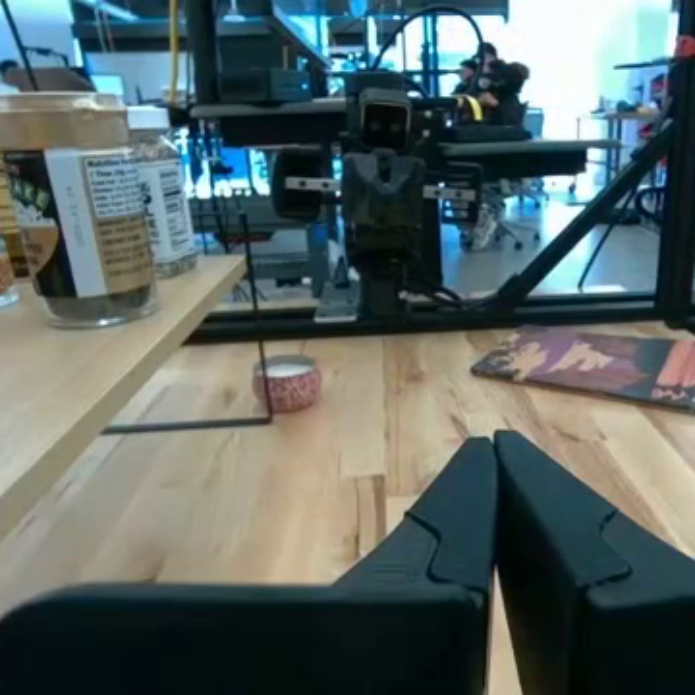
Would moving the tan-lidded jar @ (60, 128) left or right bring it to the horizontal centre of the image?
Right
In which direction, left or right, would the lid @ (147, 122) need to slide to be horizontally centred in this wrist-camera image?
Right
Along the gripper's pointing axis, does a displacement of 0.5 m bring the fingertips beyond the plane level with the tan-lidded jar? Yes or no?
Yes
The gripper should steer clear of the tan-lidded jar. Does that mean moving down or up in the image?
Down
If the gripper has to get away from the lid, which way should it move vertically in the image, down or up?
Down
